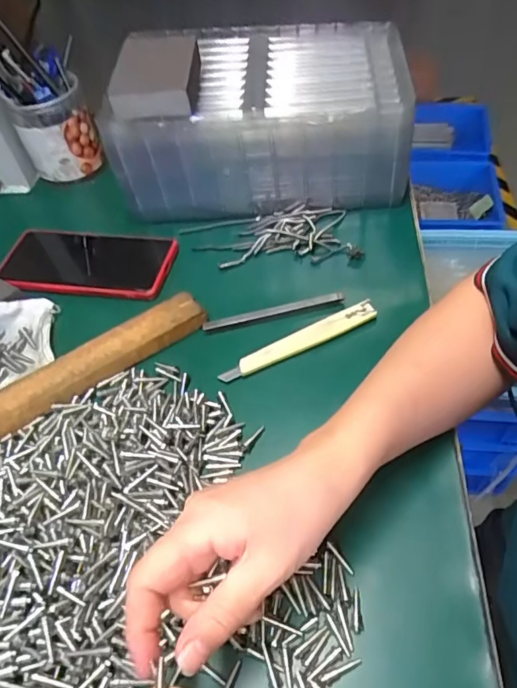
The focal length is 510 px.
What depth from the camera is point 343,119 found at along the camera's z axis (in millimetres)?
450

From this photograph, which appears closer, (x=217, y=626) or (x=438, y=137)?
(x=217, y=626)

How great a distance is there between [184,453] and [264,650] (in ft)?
0.46

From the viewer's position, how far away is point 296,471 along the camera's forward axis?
25.5 centimetres

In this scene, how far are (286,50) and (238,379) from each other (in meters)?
0.34

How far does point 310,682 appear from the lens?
0.26 m

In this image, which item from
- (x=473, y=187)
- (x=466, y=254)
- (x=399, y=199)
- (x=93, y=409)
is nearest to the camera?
(x=93, y=409)

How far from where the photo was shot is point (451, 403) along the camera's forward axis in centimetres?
31.5

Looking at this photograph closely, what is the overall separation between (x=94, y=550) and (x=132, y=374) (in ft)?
0.48

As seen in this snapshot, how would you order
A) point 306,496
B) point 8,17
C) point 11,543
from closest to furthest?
point 306,496 → point 11,543 → point 8,17

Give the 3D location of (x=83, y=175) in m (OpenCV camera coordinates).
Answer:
(-0.190, -0.182, 0.591)

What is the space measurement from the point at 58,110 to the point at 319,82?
0.26 m

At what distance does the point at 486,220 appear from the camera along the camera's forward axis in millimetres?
1343

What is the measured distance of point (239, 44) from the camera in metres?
0.54

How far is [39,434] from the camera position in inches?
15.38

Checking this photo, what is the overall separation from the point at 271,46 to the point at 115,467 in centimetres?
43.0

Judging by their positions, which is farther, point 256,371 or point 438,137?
point 438,137

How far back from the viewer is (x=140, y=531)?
0.32 meters

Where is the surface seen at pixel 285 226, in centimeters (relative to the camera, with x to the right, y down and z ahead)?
(2.8, -11.4, 51.1)

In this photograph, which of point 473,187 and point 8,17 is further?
point 8,17

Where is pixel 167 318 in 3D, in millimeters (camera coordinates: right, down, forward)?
(-75, -20, 434)

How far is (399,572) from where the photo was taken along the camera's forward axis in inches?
11.57

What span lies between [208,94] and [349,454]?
0.38m
